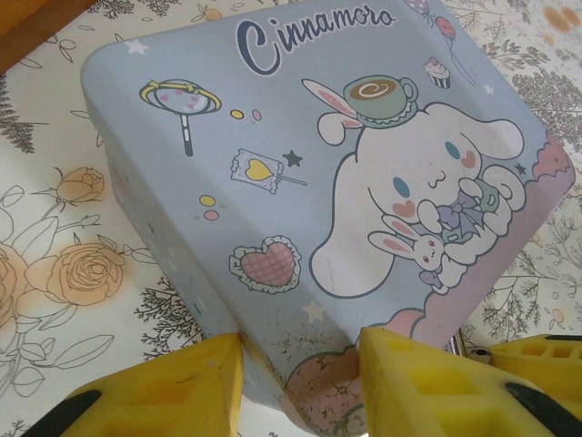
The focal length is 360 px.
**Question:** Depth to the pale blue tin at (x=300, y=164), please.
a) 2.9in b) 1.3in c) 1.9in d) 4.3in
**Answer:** d

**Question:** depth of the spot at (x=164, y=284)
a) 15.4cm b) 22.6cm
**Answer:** a

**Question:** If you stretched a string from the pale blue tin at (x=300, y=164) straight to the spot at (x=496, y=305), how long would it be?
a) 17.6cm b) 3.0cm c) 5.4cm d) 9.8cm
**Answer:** a

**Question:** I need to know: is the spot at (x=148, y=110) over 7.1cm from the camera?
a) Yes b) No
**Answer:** a

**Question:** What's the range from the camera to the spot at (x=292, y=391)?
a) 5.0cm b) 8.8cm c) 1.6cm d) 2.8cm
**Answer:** b

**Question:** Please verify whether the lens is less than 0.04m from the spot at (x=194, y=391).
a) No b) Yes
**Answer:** a

